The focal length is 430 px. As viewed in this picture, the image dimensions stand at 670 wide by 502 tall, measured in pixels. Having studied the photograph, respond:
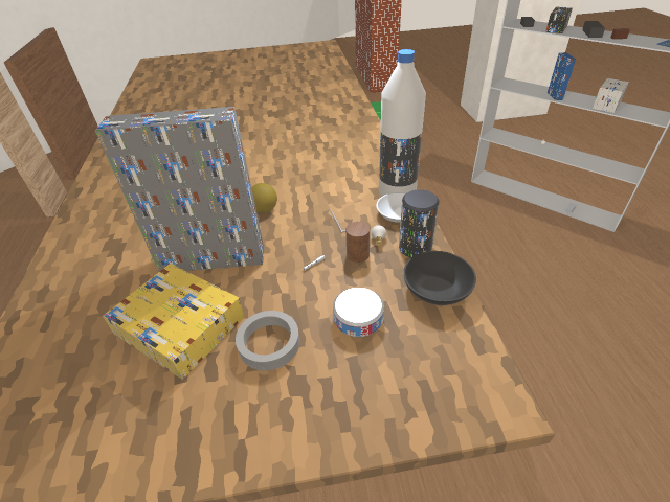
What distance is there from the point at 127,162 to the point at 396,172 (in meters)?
0.526

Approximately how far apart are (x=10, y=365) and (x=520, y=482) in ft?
4.471

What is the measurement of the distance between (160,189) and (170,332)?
0.771 feet

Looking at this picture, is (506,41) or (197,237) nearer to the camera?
(197,237)

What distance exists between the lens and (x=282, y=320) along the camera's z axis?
27.93 inches

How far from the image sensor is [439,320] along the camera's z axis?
0.719 meters

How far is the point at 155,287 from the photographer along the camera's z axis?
73.6cm

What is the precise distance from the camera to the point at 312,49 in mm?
1820

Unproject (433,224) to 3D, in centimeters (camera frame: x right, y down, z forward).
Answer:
(18.2, -4.9, 78.5)

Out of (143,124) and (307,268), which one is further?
(307,268)

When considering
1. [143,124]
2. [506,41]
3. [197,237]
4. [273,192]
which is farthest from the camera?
[506,41]

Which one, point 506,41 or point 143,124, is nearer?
point 143,124

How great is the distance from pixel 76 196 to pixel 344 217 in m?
0.671

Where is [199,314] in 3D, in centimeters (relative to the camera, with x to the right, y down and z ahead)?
(-21.8, 10.2, 68.6)

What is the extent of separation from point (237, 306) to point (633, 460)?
1.390 meters

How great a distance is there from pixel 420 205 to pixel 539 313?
1.297 m

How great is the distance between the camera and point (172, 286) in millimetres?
736

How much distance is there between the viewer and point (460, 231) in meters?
2.206

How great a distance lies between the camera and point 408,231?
79.2 centimetres

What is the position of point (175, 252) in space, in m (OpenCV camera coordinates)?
(-0.300, 0.003, 0.803)

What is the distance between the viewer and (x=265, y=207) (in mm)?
931

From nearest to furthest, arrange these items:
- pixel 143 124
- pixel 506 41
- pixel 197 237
pixel 143 124 < pixel 197 237 < pixel 506 41

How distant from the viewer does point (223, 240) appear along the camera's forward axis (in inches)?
31.15
